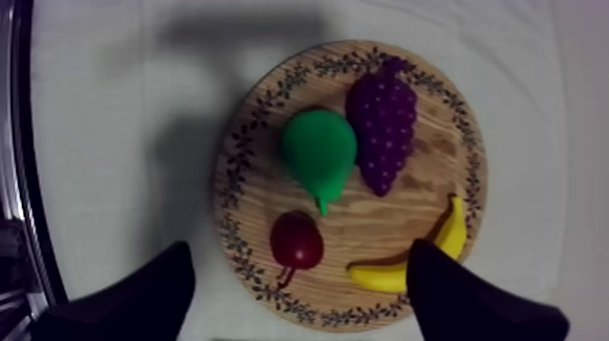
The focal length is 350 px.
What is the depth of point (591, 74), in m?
0.372
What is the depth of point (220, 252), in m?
0.322
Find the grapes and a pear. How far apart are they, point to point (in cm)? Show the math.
Grapes: pixel (383, 122), depth ≈ 29.9 cm
Pear: pixel (318, 151), depth ≈ 28.8 cm
Gap in the image plane ≈ 6.2 cm
Depth gap = 29.9 − 28.8 = 1.1 cm
Straight-line distance = √(gap in the image plane² + depth gap²) = √(6.2² + 1.1²) = 6.3 cm
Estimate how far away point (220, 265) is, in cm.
32.4
